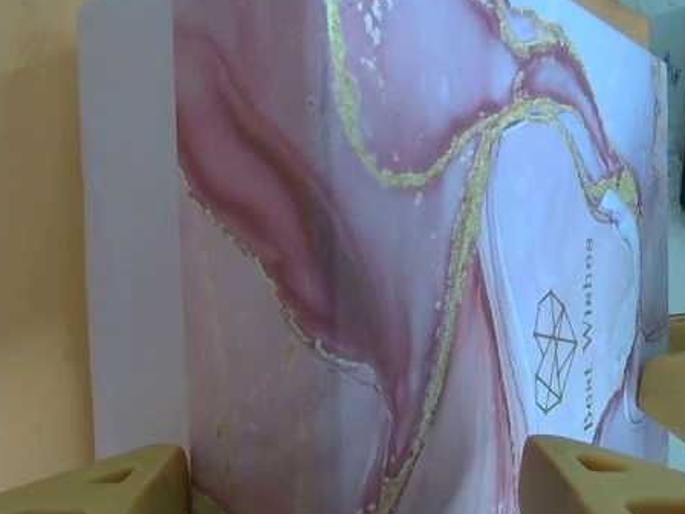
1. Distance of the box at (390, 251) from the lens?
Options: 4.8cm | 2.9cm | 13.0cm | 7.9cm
7.9cm
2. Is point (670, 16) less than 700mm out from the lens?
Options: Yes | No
Yes
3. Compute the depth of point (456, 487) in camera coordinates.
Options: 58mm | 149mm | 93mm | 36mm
93mm
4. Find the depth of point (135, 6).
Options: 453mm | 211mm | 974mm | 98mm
98mm
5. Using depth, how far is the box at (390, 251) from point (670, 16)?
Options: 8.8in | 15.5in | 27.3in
15.5in
